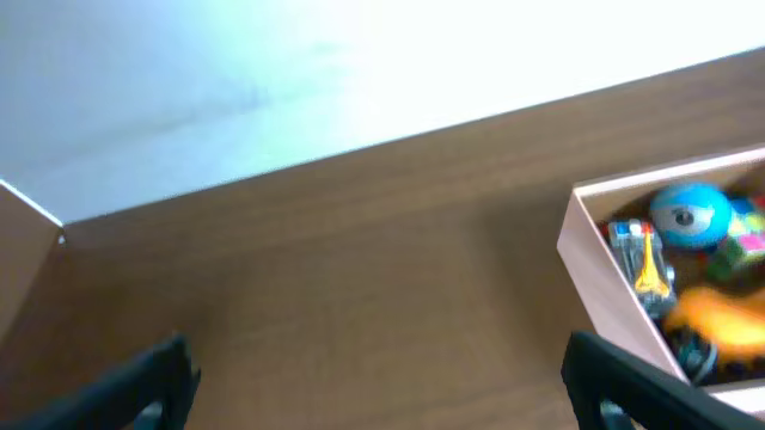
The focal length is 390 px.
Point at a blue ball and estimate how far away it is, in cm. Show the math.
Location: (691, 210)
Edge pixels: (691, 184), (691, 247)
Size in the image = 247 - 184 = 63 px
True size ≈ 5.7 cm
Depth = focal length · true size / size in the image = 390 · 5.7 / 63 = 35.3 cm
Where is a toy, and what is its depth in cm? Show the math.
Location: (634, 238)
Edge pixels: (623, 221), (670, 308)
Size in the image = √((670 - 623)² + (308 - 221)²) = 99 px
True size ≈ 8.4 cm
Depth = focal length · true size / size in the image = 390 · 8.4 / 99 = 33.1 cm
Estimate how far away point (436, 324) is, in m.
0.418
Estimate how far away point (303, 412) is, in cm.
38.9
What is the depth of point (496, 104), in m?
0.591
